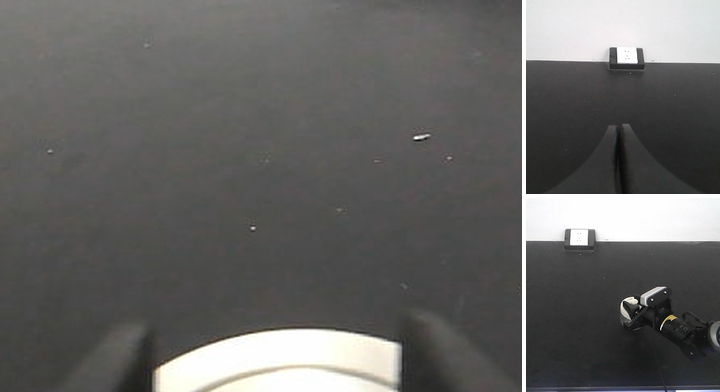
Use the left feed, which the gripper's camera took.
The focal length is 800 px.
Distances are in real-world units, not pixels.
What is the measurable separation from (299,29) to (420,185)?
0.186 m

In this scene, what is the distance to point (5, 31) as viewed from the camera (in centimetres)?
51.6

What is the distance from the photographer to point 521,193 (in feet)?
1.076

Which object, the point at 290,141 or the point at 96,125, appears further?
the point at 96,125

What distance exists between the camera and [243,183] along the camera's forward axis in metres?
0.347

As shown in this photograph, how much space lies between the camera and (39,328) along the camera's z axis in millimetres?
279

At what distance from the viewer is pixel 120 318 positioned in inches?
11.05

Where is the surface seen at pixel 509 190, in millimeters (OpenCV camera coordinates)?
(103, -2, 331)

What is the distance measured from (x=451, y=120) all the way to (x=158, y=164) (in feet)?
0.463

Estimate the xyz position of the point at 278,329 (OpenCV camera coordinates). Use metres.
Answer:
(0.006, 0.045, 0.270)

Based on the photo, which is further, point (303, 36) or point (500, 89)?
point (303, 36)

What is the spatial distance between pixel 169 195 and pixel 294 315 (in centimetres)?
9.5

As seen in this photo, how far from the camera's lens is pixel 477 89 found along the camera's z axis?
408 millimetres

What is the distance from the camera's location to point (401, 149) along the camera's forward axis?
363mm

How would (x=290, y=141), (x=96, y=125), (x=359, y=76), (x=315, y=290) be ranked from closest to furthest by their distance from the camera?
(x=315, y=290) < (x=290, y=141) < (x=96, y=125) < (x=359, y=76)

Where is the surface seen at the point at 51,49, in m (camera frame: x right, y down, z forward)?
(-0.128, -0.090, 0.488)

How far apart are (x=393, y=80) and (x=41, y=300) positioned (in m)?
0.222

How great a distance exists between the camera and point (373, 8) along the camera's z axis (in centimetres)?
50.8

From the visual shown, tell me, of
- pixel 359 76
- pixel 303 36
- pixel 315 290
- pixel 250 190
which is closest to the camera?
pixel 315 290

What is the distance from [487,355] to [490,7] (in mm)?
435

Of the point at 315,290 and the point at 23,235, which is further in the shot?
the point at 23,235

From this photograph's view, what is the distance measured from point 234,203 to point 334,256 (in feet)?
0.184

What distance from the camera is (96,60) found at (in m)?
0.470
